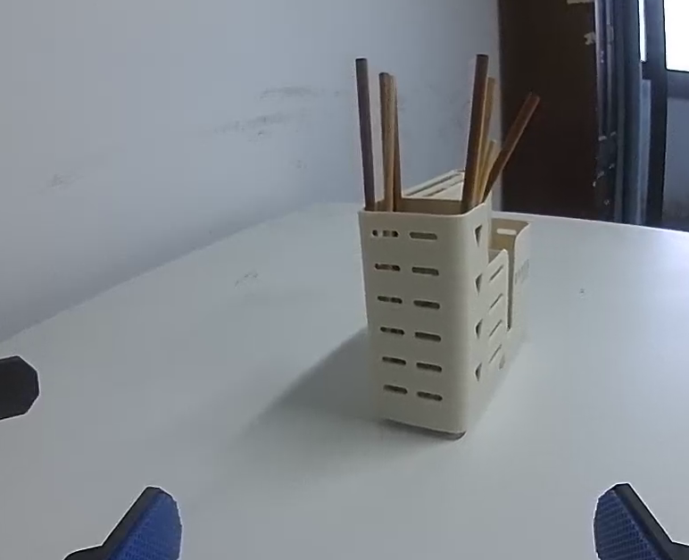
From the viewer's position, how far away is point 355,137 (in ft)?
4.91

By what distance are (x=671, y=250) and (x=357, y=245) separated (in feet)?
1.69

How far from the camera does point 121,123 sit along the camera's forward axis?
904mm

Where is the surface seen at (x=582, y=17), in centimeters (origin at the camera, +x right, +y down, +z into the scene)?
(96.2, -114.7, 198.7)

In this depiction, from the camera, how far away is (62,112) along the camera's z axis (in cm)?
80.4

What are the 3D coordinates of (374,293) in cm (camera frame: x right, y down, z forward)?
(2.1, 0.9, 38.1)

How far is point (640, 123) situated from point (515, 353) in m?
3.04

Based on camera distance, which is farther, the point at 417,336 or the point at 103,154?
the point at 103,154

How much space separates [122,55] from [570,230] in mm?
850

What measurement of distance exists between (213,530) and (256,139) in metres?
1.00

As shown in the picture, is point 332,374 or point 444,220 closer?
point 444,220

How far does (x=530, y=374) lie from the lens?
0.46m

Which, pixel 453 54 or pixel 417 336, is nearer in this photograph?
pixel 417 336

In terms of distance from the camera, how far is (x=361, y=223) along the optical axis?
0.37m

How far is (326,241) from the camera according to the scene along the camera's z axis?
953 millimetres

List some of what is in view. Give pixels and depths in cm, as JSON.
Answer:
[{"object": "brown wooden chopsticks", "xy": [478, 142], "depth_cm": 34.7}, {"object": "cream slotted plastic holder", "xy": [439, 321], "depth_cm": 35.9}]

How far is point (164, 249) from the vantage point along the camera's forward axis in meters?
1.02

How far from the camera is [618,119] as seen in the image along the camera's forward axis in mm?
2561
